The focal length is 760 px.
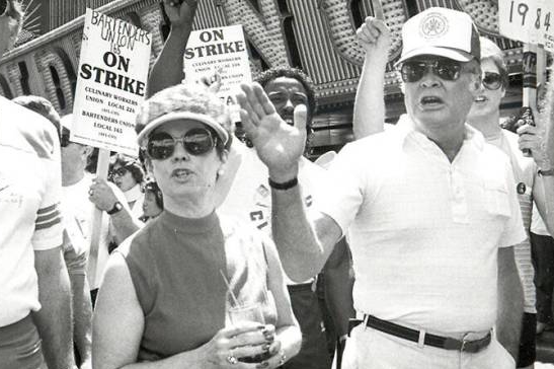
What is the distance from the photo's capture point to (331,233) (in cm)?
247

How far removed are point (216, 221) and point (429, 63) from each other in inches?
38.8

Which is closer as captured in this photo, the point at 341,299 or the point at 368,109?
the point at 368,109

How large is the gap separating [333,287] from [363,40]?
166 cm

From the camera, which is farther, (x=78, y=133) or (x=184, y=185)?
(x=78, y=133)

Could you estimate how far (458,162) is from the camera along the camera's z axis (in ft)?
8.65

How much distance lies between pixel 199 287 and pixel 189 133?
0.46 m

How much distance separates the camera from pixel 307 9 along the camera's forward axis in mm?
9722

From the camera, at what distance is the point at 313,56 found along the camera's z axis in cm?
997

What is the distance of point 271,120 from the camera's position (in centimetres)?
205

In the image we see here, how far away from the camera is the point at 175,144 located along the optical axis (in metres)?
2.29

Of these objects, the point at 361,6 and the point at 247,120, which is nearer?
the point at 247,120

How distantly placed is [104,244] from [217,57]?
53.0 inches

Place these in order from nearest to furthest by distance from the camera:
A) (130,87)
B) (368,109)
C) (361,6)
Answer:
1. (368,109)
2. (130,87)
3. (361,6)

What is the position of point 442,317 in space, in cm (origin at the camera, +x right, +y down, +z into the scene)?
(54, 43, 243)

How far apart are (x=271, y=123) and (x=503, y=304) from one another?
126 centimetres

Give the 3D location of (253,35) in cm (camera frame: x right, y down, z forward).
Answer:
(-32, -207, 1066)

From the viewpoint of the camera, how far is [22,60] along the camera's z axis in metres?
16.7

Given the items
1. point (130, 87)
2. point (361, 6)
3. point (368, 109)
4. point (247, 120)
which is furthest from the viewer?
point (361, 6)

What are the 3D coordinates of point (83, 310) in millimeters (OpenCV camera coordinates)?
(-695, 456, 2827)

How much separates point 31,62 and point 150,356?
604 inches

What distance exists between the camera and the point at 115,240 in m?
4.30

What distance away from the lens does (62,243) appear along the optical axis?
266 centimetres
